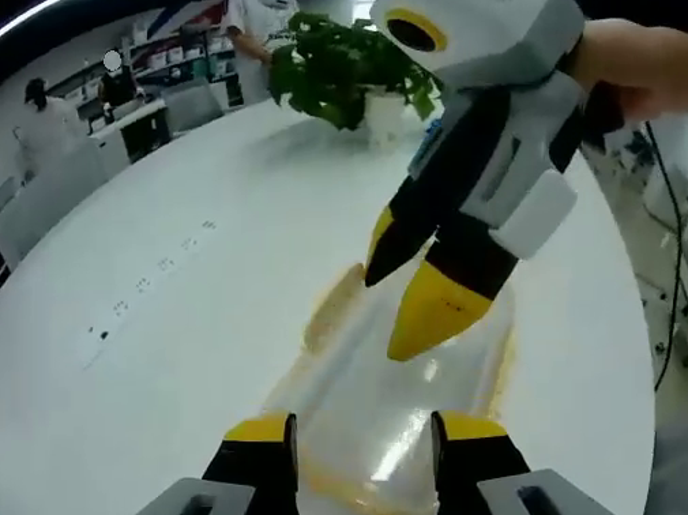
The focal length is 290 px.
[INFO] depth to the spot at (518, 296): 25.9 cm
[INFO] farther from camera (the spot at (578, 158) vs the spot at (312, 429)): the spot at (578, 158)
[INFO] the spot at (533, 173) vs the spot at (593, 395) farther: the spot at (593, 395)
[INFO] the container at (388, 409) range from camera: 19.0 cm
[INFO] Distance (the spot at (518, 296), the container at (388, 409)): 18.0 cm
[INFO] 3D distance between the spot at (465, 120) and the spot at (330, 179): 33.9 cm
